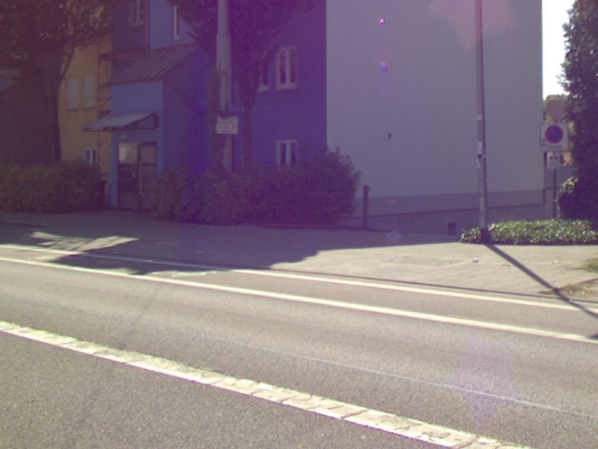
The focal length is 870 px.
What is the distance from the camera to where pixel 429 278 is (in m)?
12.4

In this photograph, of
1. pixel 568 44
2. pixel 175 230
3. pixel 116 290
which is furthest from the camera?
pixel 175 230

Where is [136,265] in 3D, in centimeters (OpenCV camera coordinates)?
(-270, 66, 1507)

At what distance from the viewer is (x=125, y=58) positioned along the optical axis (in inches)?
1189

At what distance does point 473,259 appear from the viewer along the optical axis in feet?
47.1

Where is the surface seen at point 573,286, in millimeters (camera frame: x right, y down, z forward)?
(3549, 789, 11087)

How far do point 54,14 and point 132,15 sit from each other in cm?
451

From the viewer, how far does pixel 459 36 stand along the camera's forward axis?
28.3 m

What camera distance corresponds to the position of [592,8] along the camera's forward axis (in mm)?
16058

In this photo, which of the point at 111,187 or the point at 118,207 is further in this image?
the point at 111,187

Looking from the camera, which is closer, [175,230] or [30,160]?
[175,230]

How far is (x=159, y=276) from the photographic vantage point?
1292 cm

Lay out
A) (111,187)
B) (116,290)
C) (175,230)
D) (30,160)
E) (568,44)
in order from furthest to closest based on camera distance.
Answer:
(30,160) → (111,187) → (175,230) → (568,44) → (116,290)

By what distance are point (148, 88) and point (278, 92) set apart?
385 centimetres

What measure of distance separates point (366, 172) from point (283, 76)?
374cm

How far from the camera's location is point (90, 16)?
2815 cm

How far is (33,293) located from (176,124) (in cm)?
1568

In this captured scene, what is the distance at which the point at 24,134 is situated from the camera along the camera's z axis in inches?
1371

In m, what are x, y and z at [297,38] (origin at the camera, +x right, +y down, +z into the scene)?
(-0.03, -5.25, 25.14)

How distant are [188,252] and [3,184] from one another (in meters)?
14.0

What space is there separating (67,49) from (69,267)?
15.6 meters

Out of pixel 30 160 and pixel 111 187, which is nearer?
pixel 111 187

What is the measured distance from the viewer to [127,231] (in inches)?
882
